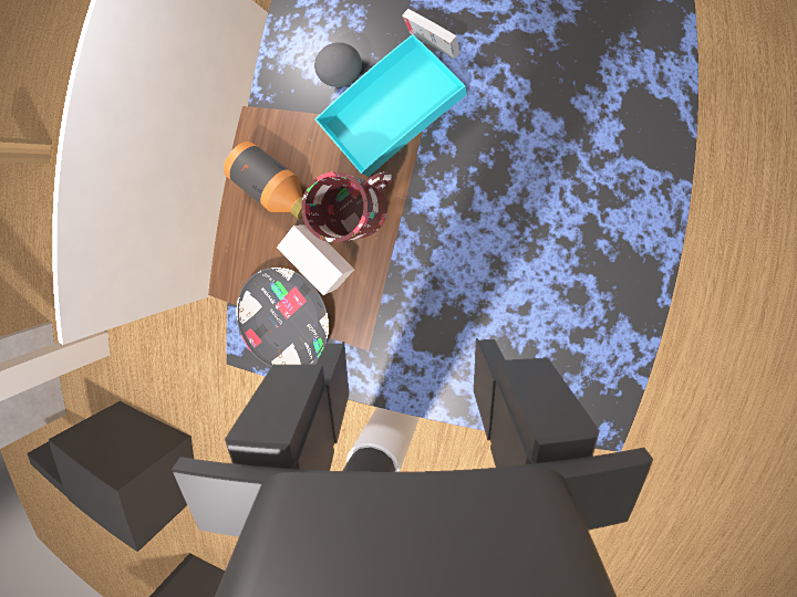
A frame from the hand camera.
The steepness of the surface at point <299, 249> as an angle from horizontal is 0°.
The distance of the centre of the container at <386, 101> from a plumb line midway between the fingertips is 9 inches.
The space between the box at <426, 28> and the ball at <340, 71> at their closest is 3 inches.
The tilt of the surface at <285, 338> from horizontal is 0°.
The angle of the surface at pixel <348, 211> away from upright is 90°.
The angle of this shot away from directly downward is 17°.
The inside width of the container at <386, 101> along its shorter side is 4 inches.
